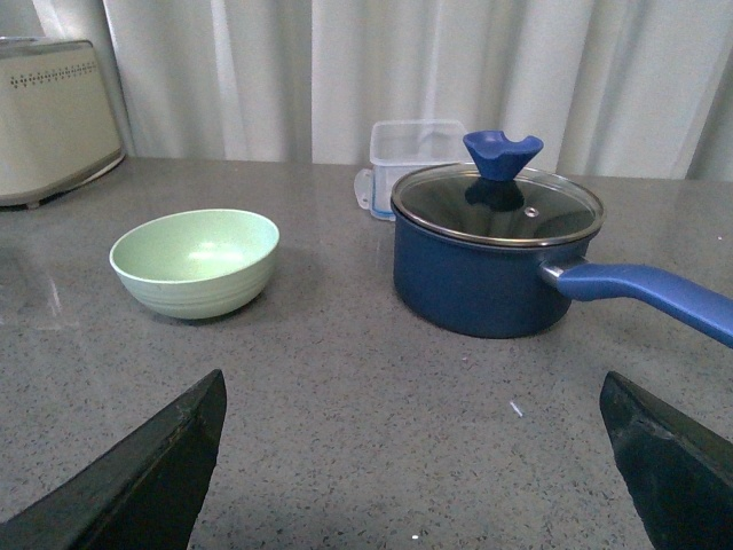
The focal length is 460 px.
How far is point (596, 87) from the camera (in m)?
0.661
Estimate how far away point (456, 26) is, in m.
0.621
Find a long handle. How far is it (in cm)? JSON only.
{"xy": [653, 292], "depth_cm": 24.8}
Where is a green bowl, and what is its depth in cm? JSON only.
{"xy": [197, 261], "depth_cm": 43.4}
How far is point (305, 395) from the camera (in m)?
0.306
